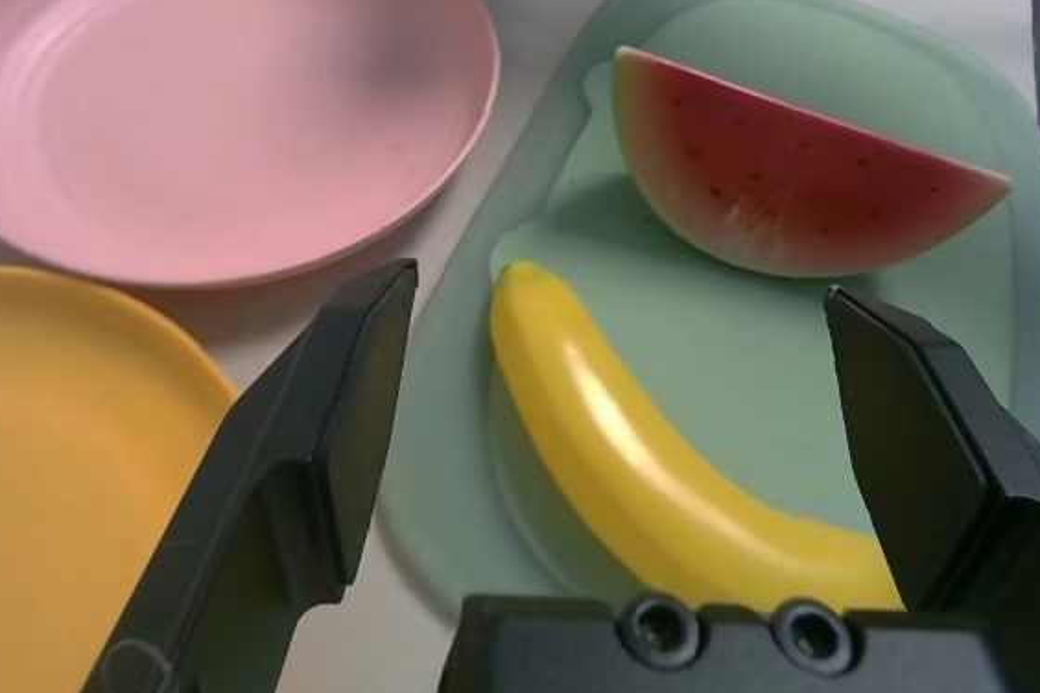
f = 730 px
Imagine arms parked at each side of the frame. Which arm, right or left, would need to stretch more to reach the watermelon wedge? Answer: Left.
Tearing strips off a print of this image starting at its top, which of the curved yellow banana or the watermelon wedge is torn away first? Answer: The watermelon wedge.
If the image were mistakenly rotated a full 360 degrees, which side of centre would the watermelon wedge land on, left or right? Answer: Right.
